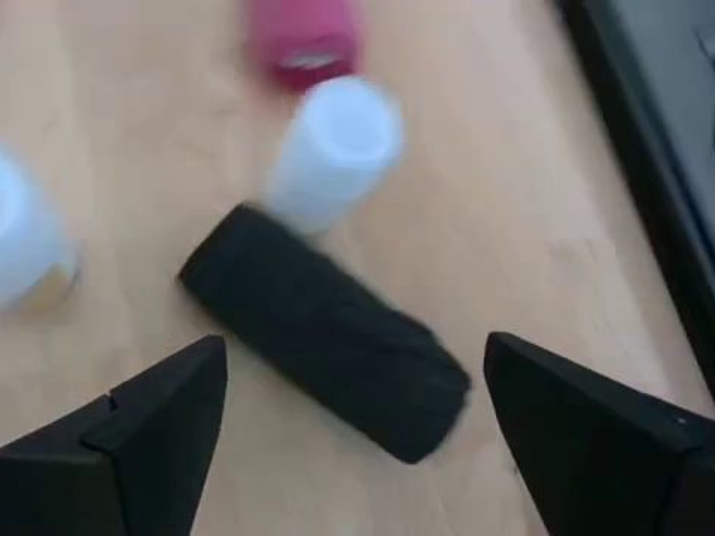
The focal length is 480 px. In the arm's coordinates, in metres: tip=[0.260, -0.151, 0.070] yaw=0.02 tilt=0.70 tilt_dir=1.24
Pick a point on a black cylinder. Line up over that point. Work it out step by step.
Black cylinder: pixel (328, 341)
Where the gripper would land: (293, 374)
Offset right in the picture ≈ 0.009 m
Offset up in the picture ≈ 0.010 m
Picture right, in the arm's axes = (cos(yaw), sin(yaw)) = (cos(0.02), sin(0.02)) = (1.000, 0.020)
Picture up, in the arm's axes = (-sin(yaw), cos(yaw)) = (-0.020, 1.000)
Move = offset right × picture right + offset up × picture up = 0.009 × (1.000, 0.020) + 0.010 × (-0.020, 1.000) = (0.009, 0.010) m
Target = tip + move = (0.260, -0.151) + (0.009, 0.010) = (0.269, -0.141) m
Length of the move = √(0.009² + 0.010²) = 0.013 m
Lined up to begin with (within 0.02 m)? 0.013 < 0.02, so yes
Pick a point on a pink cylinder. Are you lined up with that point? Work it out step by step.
Pink cylinder: pixel (306, 36)
Where the gripper would land: (293, 374)
Offset right in the picture ≈ -0.002 m
Offset up in the picture ≈ 0.117 m
Picture right, in the arm's axes = (cos(yaw), sin(yaw)) = (cos(0.02), sin(0.02)) = (1.000, 0.020)
Picture up, in the arm's axes = (-sin(yaw), cos(yaw)) = (-0.020, 1.000)
Move = offset right × picture right + offset up × picture up = -0.002 × (1.000, 0.020) + 0.117 × (-0.020, 1.000) = (-0.004, 0.117) m
Target = tip + move = (0.260, -0.151) + (-0.004, 0.117) = (0.256, -0.034) m
Length of the move = √((-0.004)² + 0.117²) = 0.117 m
Lined up (within 0.02 m)? 0.117 ≥ 0.02, so no
